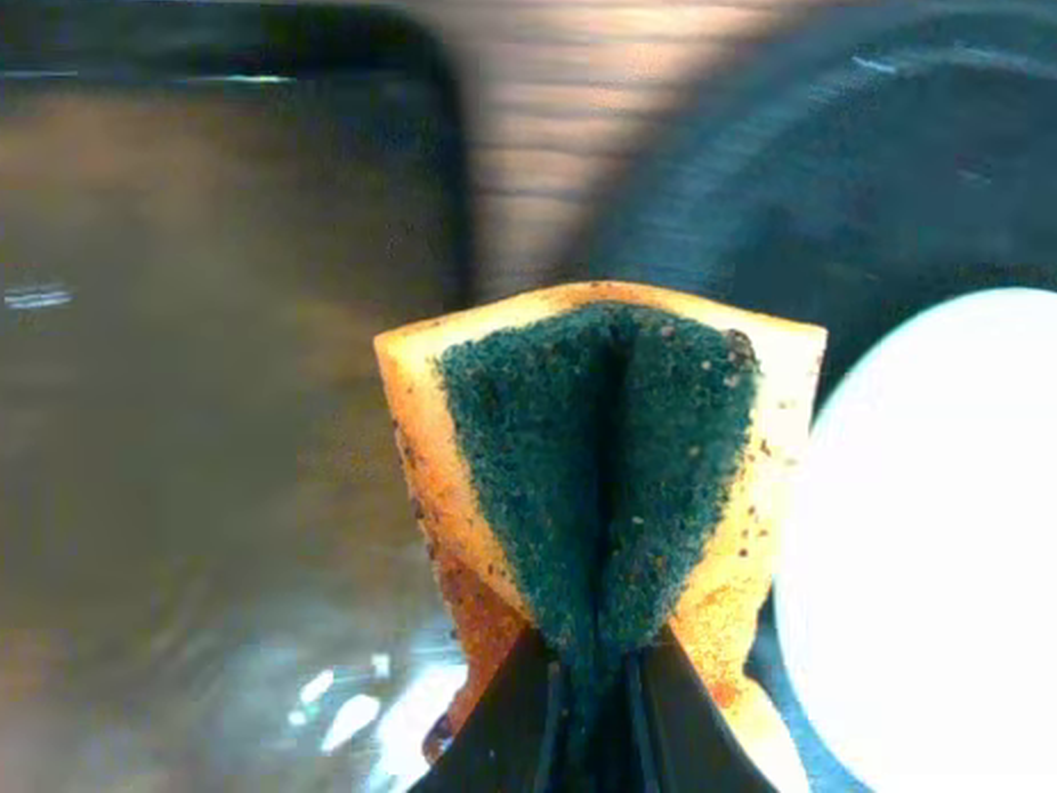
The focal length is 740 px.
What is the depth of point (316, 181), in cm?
21.3
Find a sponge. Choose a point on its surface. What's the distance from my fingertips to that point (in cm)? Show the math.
Where the fingertips would meet: at (587, 645), depth ≈ 9.5 cm
Sponge: at (601, 401), depth ≈ 7.5 cm
Ahead = object depth - fingertip depth = 7.5 - 9.5 = -2.0 cm
Right of the fingertips ≈ 0.2 cm
Down from the fingertips ≈ -3.2 cm
Total distance = √(ahead² + right² + down²) = √((-2.0)² + 0.2² + (-3.2)²) = 3.8 cm
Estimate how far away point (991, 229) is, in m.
0.272
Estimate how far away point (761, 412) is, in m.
0.076
